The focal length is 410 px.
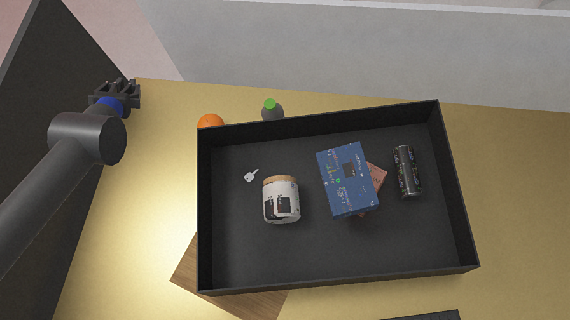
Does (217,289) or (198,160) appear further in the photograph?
(198,160)

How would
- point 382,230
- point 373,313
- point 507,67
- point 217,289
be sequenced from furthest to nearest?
point 507,67 → point 382,230 → point 373,313 → point 217,289

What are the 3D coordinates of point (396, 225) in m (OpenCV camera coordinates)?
(0.274, 0.162, 1.016)

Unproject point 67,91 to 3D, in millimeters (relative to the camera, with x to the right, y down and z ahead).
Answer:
(-555, -176, 1056)

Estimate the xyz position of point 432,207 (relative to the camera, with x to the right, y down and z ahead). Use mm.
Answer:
(366, 119, 1022)

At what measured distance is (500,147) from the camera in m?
1.07

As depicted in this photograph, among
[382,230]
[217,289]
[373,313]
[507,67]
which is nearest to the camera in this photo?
[217,289]

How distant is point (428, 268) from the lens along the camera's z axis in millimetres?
971

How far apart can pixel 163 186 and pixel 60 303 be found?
38.3cm

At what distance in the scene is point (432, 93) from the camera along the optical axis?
147.0 centimetres

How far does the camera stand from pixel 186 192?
3.656 feet

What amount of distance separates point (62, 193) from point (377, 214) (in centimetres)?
71.5

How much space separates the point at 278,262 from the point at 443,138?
1.630 feet

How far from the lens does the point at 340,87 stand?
5.026ft

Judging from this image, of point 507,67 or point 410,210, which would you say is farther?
point 507,67

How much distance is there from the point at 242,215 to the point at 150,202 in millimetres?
258

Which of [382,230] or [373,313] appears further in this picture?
[382,230]

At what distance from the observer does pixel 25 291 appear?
0.99 metres

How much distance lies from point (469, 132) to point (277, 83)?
0.74 meters

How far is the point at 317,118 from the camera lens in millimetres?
1038

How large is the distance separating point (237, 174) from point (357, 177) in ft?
1.15

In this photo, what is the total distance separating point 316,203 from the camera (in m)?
1.06

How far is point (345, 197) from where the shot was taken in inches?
35.50
